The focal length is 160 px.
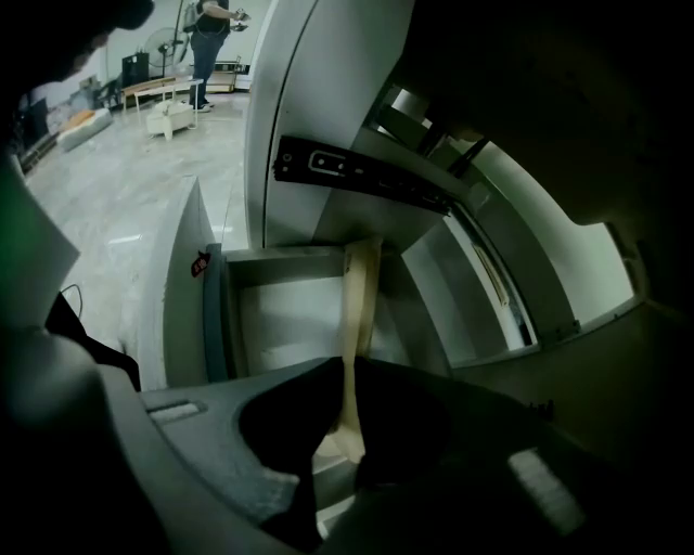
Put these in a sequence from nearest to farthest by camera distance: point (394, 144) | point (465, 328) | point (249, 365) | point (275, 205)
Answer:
point (394, 144) → point (275, 205) → point (249, 365) → point (465, 328)

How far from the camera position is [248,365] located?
15.2 centimetres

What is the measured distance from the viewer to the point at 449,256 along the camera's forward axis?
0.404 meters

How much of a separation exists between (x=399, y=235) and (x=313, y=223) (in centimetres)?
12.8

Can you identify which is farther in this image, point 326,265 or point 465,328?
point 465,328

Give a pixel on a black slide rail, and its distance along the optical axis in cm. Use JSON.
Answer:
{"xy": [358, 175], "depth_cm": 11.6}

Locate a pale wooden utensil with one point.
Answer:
(358,308)

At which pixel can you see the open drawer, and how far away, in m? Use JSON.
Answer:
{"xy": [284, 324], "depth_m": 0.182}

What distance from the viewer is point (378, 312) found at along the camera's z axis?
0.749 ft

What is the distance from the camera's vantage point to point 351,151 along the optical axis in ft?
0.321

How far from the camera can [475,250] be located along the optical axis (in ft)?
1.300

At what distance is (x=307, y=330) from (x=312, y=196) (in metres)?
0.144

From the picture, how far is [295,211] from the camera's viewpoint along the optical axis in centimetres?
13.7

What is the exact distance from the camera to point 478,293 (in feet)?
1.122

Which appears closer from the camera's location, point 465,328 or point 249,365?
point 249,365

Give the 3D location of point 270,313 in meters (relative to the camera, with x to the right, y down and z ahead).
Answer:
(-0.091, 0.044, 0.183)

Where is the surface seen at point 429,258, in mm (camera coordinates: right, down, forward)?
(240, -53, 448)

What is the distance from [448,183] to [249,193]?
19.9 cm

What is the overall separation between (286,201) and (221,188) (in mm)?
866

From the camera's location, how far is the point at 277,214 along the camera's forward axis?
0.437 feet
